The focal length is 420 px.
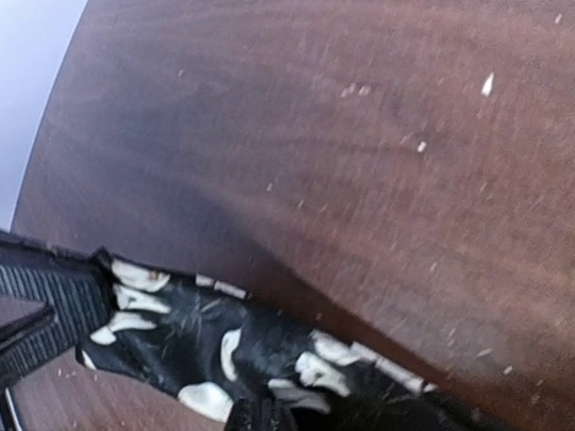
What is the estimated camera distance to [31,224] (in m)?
0.285

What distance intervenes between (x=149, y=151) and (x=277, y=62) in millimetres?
75

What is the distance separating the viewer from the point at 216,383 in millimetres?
104

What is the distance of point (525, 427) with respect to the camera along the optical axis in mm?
66

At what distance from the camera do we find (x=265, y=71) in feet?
0.439

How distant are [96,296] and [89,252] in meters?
0.109

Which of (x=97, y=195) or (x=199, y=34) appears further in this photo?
(x=97, y=195)

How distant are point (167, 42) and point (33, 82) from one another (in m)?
0.246

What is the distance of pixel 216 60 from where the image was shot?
155 mm

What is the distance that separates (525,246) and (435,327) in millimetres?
25

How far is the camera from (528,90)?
78mm

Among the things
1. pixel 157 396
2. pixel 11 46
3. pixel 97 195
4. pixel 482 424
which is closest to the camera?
pixel 482 424

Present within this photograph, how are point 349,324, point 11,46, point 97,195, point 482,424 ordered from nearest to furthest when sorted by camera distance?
1. point 482,424
2. point 349,324
3. point 97,195
4. point 11,46

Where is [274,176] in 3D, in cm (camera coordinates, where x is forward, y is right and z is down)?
(12.3, -0.4, -1.2)

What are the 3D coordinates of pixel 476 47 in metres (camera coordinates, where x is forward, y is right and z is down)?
(0.087, 0.046, -0.039)

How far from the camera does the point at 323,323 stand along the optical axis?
10.2cm

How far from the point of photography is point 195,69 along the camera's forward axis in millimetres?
163

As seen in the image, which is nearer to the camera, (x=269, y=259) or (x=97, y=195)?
(x=269, y=259)

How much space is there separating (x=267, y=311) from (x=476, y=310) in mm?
50

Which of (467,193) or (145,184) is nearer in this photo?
(467,193)

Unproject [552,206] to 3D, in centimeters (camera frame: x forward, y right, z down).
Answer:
(7.2, 5.3, -0.1)

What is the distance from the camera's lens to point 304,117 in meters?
0.119

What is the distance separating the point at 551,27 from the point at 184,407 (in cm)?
15.3
